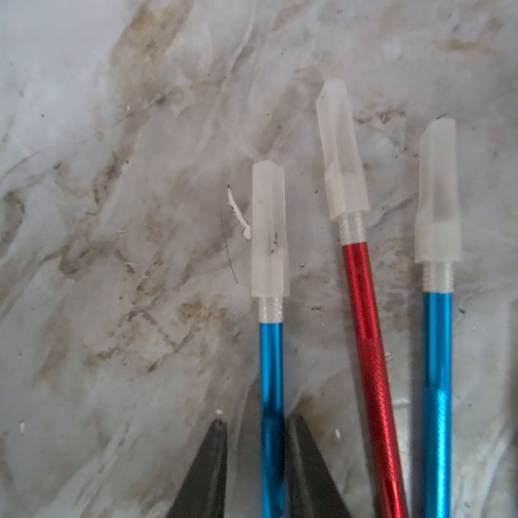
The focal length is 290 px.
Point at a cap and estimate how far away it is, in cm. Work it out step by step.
Pixel: (347, 197)
Endpoints: (322, 151), (356, 145)
Size in the image = √((356 - 322)² + (151 - 145)²) = 35 px
True size ≈ 1.0 cm
Distance = focal length × true size / size in the image = 290 × 1.0 / 35 = 8.3 cm
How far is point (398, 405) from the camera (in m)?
0.094
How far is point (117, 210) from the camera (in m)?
0.109
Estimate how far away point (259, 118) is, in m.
0.104
